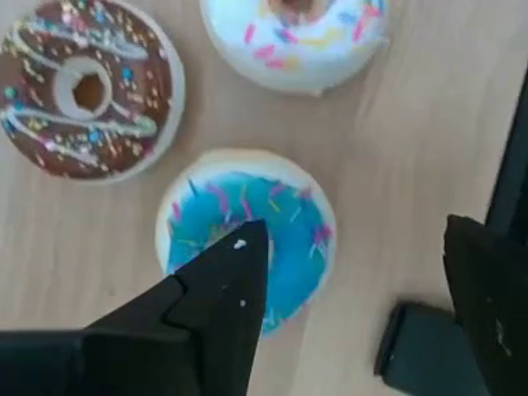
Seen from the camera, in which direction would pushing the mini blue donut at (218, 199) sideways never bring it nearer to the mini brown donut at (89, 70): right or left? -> right
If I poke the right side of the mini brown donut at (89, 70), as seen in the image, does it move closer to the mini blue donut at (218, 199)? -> no
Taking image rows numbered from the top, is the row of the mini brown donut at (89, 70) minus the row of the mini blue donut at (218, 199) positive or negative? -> negative
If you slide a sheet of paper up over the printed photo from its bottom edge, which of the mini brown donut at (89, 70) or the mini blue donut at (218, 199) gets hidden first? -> the mini blue donut
